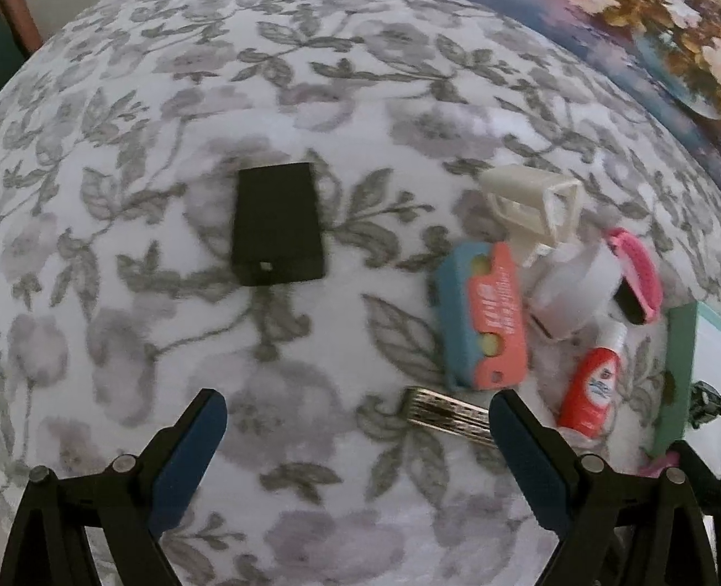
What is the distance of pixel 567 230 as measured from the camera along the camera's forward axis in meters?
0.147

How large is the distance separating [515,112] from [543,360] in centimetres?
17.8

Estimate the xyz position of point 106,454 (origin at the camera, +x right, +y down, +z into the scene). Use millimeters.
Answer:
(-134, 85, 126)

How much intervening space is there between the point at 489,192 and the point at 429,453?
13.8 cm

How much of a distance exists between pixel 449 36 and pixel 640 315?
0.275 m

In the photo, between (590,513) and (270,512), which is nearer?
(590,513)

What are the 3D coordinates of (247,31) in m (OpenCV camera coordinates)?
(-0.096, -0.226, 0.216)

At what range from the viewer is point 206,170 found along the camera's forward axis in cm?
17.3

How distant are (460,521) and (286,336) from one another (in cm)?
12.9

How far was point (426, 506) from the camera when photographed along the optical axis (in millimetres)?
139

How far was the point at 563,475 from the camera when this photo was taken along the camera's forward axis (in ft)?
0.203

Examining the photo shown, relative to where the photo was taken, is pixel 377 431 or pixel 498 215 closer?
pixel 377 431

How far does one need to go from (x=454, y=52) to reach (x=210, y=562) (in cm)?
39.0

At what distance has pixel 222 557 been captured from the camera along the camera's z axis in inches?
4.75

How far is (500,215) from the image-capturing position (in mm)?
178

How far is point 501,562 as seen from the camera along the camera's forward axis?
132 millimetres

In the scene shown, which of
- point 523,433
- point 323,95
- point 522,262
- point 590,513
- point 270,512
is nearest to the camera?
point 590,513

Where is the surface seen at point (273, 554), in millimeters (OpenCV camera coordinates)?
(-42, 127, 125)

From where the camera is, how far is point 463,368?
143mm

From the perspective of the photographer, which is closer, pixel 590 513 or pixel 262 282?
pixel 590 513

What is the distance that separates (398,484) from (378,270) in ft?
0.344

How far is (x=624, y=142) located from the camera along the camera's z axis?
22.7 centimetres

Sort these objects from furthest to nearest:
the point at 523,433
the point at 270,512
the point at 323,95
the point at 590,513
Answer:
the point at 323,95, the point at 270,512, the point at 523,433, the point at 590,513
